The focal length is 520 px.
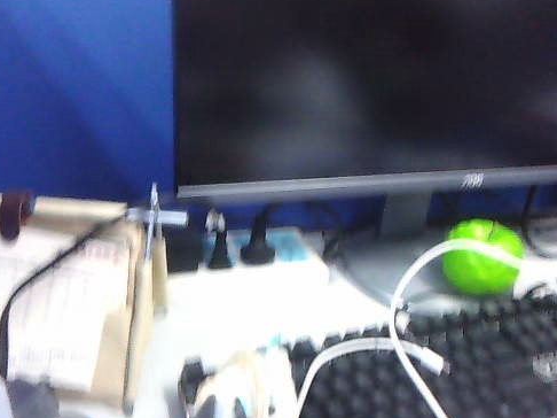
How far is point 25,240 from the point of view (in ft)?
1.31

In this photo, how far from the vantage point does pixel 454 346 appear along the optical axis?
45.7cm

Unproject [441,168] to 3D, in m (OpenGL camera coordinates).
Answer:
(0.167, 0.042, -0.533)

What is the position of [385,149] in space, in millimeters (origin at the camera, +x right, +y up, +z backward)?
(104, 57, -503)

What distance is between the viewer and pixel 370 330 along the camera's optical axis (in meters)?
0.47

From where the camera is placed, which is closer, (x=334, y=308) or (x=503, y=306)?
(x=503, y=306)

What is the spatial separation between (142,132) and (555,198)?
2.132 ft

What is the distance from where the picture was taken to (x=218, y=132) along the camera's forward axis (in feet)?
1.46

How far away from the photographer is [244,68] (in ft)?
1.40

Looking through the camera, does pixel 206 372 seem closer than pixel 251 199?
Yes

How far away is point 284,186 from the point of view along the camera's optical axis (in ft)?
1.58

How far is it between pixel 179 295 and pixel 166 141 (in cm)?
17.8

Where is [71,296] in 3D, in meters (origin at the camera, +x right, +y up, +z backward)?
(-0.159, -0.067, -0.402)

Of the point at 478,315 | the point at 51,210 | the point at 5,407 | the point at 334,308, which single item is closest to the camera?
the point at 5,407

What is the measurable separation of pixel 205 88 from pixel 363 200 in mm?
343

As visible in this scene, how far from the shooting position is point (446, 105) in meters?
0.50

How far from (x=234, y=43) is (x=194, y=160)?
0.10 m

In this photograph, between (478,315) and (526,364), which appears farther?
(478,315)

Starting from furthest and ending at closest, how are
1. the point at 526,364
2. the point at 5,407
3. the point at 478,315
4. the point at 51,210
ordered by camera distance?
1. the point at 478,315
2. the point at 526,364
3. the point at 51,210
4. the point at 5,407

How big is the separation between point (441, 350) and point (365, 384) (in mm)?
84

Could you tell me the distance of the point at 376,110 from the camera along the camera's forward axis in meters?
0.48

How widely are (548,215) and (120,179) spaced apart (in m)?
0.62

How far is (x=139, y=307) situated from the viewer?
0.41 metres
